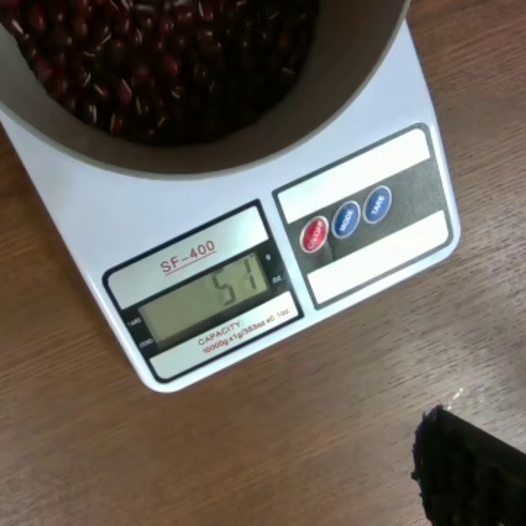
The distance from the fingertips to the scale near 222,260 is ten centimetres.
